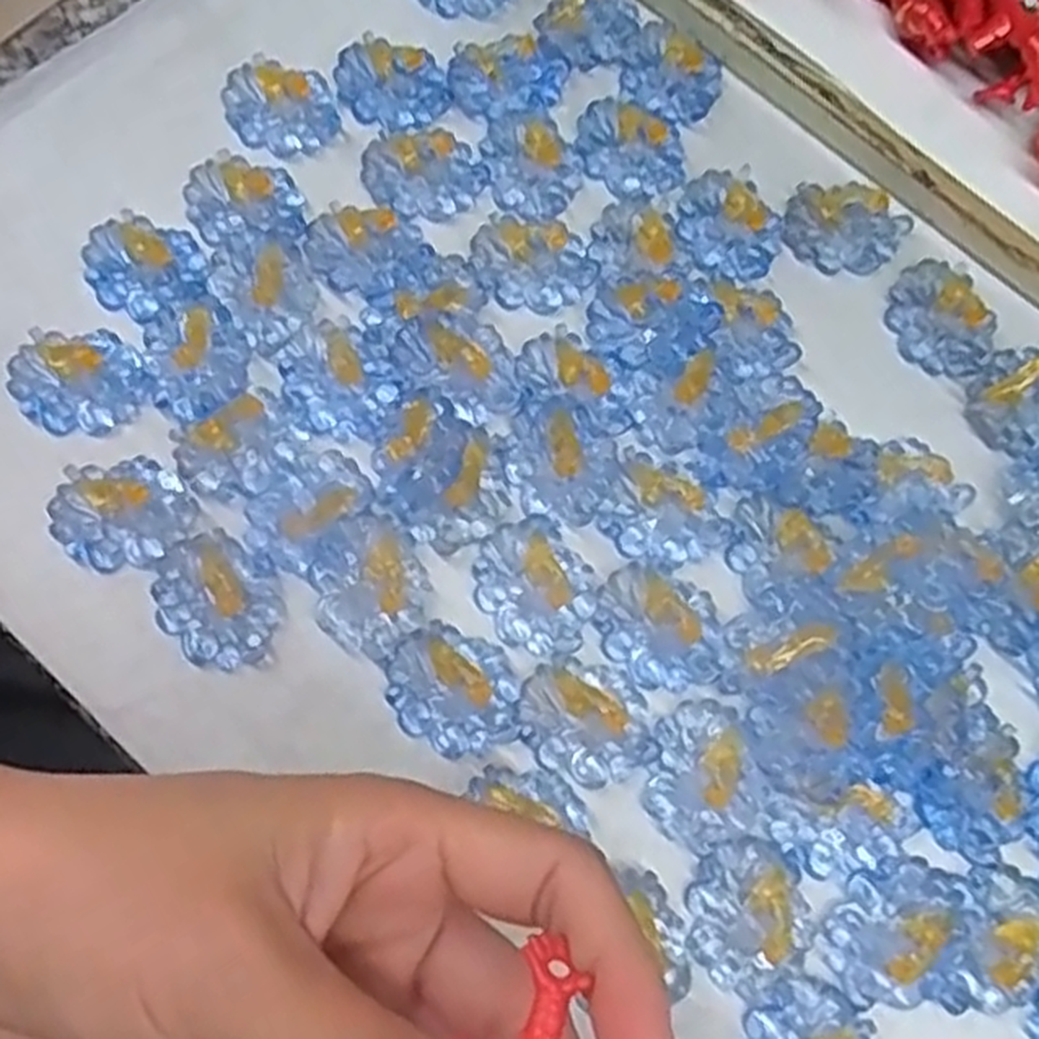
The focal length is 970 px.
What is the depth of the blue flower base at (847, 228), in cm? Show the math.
Endpoints: (781, 226), (912, 226)
Actual size ~ 4.1 cm
Size in pixels = 912 - 781 = 131 px
Distance from the camera = focal length * actual size / size in pixels = 970 * 4.1 / 131 = 30.4 cm
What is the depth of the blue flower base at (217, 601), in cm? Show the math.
Endpoints: (219, 529), (219, 669)
Actual size ~ 3.7 cm
Size in pixels = 669 - 529 = 140 px
Distance from the camera = focal length * actual size / size in pixels = 970 * 3.7 / 140 = 25.6 cm
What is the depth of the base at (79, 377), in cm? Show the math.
Endpoints: (7, 383), (151, 382)
Actual size ~ 4.0 cm
Size in pixels = sqrt((151 - 7)**2 + (383 - 382)**2) = 144 px
Distance from the camera = focal length * actual size / size in pixels = 970 * 4.0 / 144 = 26.9 cm
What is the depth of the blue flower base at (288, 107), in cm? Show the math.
Endpoints: (224, 109), (338, 109)
Actual size ~ 3.6 cm
Size in pixels = 338 - 224 = 114 px
Distance from the camera = focal length * actual size / size in pixels = 970 * 3.6 / 114 = 30.6 cm
